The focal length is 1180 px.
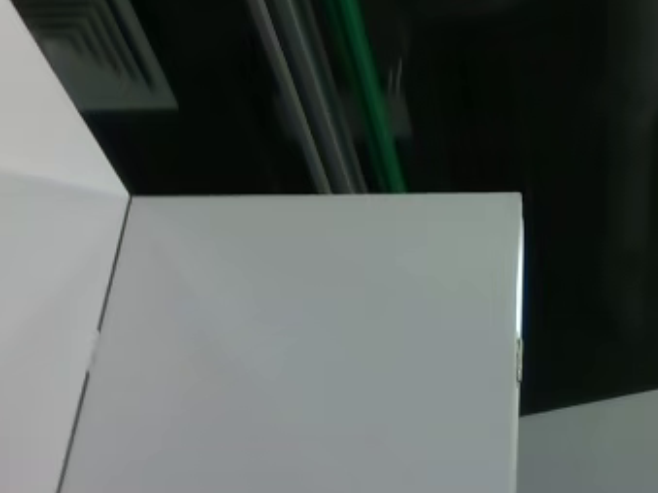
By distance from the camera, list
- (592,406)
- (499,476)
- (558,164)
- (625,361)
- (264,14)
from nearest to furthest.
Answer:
(499,476), (592,406), (264,14), (558,164), (625,361)

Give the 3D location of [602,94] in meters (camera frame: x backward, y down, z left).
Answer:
(-3.297, -0.431, -0.770)

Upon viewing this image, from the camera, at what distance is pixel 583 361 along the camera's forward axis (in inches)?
205.05

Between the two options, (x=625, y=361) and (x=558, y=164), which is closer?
(x=558, y=164)

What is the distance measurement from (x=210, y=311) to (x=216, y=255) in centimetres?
5.9

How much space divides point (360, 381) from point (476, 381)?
0.336ft

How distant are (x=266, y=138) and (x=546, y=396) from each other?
2.438 metres

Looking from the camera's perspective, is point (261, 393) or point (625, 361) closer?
point (261, 393)

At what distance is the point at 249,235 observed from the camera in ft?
3.704

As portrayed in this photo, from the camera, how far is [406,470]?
0.990 metres

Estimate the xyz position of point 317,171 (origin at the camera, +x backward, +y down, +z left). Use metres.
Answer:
(-3.038, -0.192, 0.030)

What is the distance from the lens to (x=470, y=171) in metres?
3.840

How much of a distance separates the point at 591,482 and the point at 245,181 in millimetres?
2102

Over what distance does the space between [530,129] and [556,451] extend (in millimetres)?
2050

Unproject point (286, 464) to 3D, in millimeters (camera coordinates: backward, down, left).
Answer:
(-1009, 187, 36)

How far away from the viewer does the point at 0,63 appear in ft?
3.077

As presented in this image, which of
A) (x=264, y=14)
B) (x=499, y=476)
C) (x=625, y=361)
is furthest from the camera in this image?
(x=625, y=361)

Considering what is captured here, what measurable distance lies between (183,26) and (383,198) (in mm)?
1914

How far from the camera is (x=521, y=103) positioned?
3.463m

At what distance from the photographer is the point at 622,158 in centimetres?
357.7

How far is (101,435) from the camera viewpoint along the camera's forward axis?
3.432 feet

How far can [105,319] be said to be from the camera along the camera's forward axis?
1.104 meters

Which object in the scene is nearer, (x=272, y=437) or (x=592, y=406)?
(x=272, y=437)
